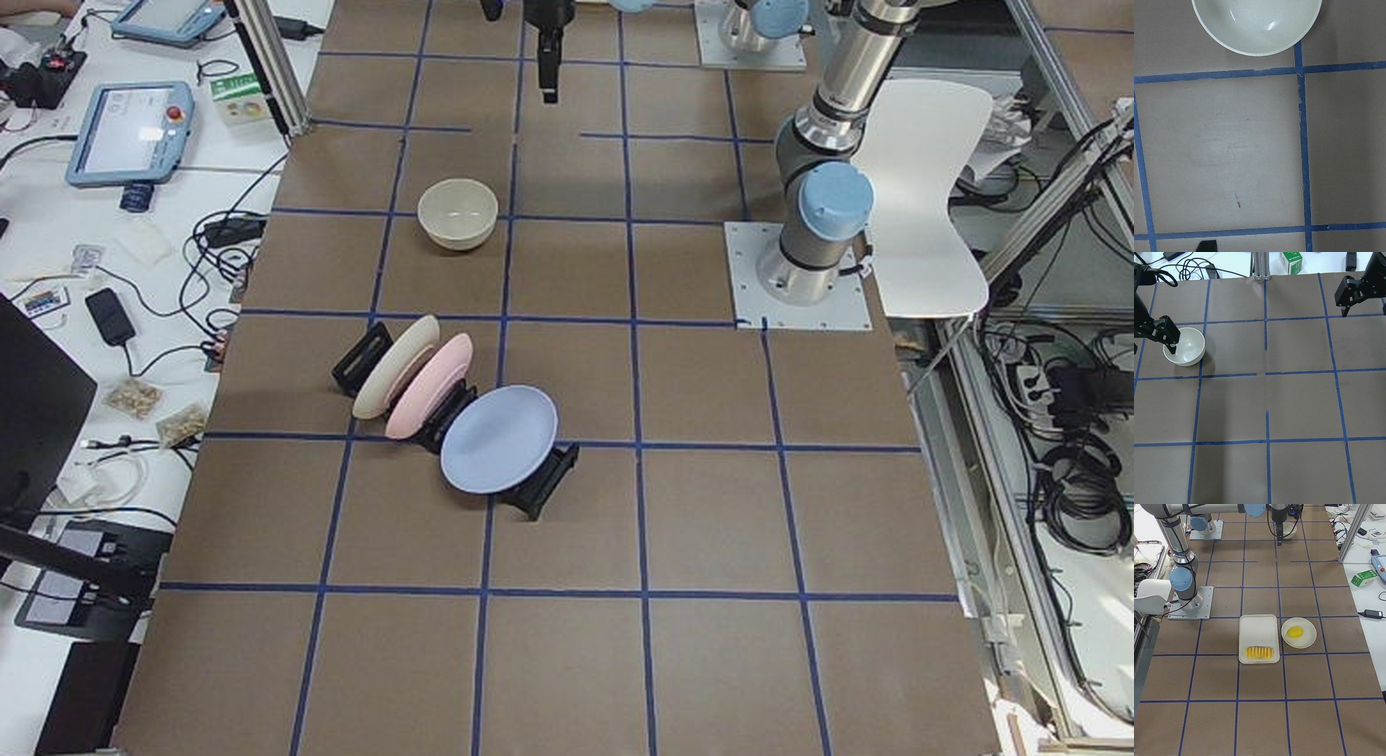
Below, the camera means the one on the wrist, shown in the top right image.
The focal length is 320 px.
jaw tips to the bowl @ <1256, 6> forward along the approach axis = 11.3 inches
gripper lateral delta to the bowl @ <1256, 6> = 2.3 inches left
